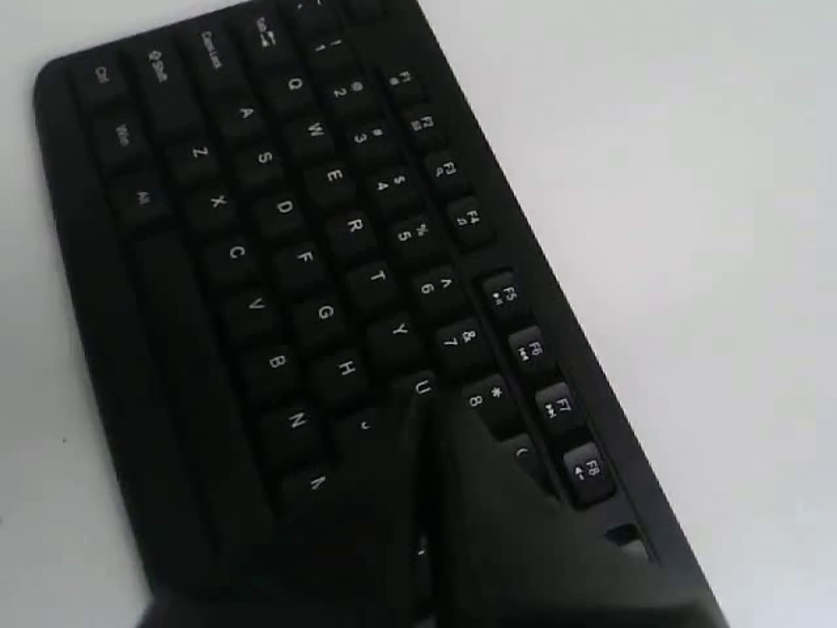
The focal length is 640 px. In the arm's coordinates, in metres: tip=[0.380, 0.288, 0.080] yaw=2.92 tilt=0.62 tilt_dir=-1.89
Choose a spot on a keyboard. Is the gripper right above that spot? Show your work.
Keyboard: at (294, 234)
Spot straight below the gripper: (396, 465)
Gap right in the picture ≈ -0.034 m
Gap up in the picture ≈ 0.071 m
Picture right, in the arm's axes = (cos(yaw), sin(yaw)) = (cos(2.92), sin(2.92)) = (-0.976, 0.220)
Picture up, in the arm's axes = (-sin(yaw), cos(yaw)) = (-0.220, -0.976)
Move = gap right × picture right + gap up × picture up = -0.034 × (-0.976, 0.220) + 0.071 × (-0.220, -0.976) = (0.018, -0.077) m
New position = tip + move = (0.380, 0.288) + (0.018, -0.077) = (0.398, 0.211) m
Distance to move = √(0.018² + (-0.077)²) = 0.079 m
Lined up (within 0.02 m)? 0.079 ≥ 0.02, so no
